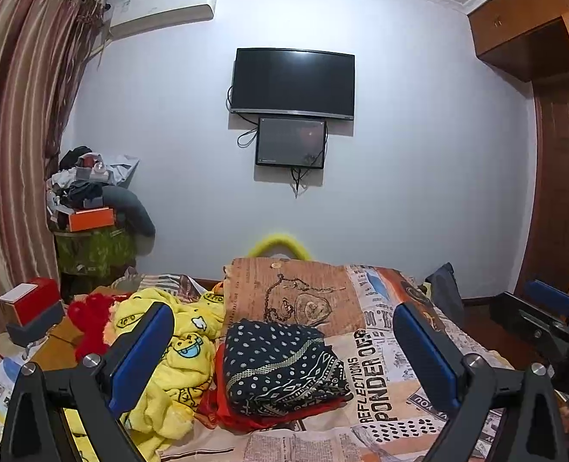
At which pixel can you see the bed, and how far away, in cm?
(373, 386), 42.7 cm

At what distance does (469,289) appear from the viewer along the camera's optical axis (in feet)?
5.746

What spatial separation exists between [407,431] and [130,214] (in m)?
1.648

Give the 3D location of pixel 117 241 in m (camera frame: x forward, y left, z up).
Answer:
(1.370, 1.008, -0.063)

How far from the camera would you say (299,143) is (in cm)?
145.0

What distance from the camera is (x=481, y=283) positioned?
1743 millimetres

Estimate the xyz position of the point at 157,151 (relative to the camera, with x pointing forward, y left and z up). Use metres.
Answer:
(1.522, 0.823, 0.519)

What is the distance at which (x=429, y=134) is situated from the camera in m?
1.500

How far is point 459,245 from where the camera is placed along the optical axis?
166.7 centimetres

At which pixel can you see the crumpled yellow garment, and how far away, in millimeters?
(179,361), 457 millimeters

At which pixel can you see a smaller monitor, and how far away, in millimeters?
[290, 142], 1449 millimeters

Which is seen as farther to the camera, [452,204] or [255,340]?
[452,204]

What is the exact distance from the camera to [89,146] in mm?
1492

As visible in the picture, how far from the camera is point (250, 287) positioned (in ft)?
2.462

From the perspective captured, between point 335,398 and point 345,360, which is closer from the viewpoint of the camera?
point 335,398

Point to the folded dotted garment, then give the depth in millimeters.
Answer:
(283, 369), 414 millimeters

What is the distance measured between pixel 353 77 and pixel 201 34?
1.050m

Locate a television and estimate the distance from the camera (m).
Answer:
(293, 81), 1.372 m

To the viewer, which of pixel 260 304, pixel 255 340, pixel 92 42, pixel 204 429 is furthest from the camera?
pixel 92 42

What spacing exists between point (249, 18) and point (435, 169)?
1615mm

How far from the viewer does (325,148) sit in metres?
1.523

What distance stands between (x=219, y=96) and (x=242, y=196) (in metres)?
0.648
